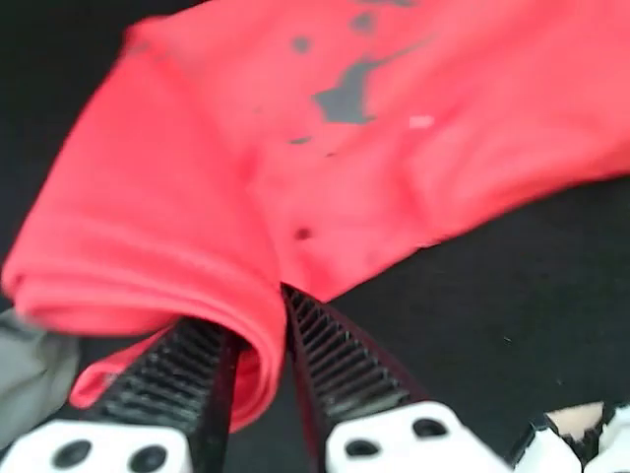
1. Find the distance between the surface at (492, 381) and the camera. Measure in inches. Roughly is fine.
Around 9 in.
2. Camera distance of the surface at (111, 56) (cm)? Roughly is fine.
Its depth is about 20 cm.
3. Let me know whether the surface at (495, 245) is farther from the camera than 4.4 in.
yes
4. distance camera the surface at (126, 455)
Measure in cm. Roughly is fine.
Roughly 7 cm.
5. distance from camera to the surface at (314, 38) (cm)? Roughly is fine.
19 cm.
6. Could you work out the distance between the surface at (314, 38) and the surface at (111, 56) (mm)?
Just about 89 mm.
